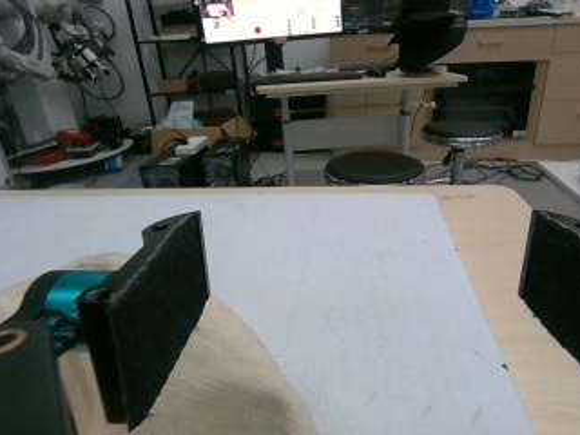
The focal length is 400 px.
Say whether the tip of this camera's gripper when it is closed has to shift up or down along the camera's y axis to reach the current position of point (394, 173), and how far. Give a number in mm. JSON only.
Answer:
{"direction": "up", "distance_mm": 140}

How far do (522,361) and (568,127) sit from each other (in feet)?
9.25

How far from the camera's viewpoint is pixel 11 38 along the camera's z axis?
2.62 meters

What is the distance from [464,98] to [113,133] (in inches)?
102.27

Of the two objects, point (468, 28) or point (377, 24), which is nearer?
point (377, 24)

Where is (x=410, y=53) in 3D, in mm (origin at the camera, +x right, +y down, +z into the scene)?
(478, -650, 1520)

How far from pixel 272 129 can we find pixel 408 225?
8.880ft

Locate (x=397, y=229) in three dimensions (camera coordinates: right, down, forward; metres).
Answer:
(0.100, 0.011, 0.358)

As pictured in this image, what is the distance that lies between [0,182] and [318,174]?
1788 mm

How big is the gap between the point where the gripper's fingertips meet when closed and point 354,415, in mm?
116

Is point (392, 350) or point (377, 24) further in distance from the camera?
point (377, 24)

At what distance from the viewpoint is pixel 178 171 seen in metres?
1.68

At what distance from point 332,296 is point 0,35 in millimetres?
3173

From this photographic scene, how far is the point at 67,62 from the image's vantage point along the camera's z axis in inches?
108.41

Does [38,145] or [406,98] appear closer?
[406,98]

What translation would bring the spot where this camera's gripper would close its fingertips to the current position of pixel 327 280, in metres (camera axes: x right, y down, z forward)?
(0.010, 0.040, 0.182)

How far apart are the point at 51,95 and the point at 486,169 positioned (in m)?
3.00

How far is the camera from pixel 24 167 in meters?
2.60

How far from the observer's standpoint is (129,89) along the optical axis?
334.6 centimetres

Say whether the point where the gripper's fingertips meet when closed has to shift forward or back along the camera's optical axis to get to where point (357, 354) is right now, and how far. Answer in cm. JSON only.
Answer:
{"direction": "forward", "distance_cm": 11.1}

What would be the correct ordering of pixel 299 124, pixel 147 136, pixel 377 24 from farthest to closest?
pixel 147 136
pixel 299 124
pixel 377 24

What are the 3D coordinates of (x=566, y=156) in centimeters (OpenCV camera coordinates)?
(184.5, -40.6, 247.2)

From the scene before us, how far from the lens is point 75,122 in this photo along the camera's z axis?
120.73 inches

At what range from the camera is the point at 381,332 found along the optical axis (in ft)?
0.78

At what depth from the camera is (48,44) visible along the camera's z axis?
108.74 inches

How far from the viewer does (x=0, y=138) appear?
2599mm

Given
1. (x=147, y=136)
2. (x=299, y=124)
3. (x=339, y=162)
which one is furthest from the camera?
(x=147, y=136)
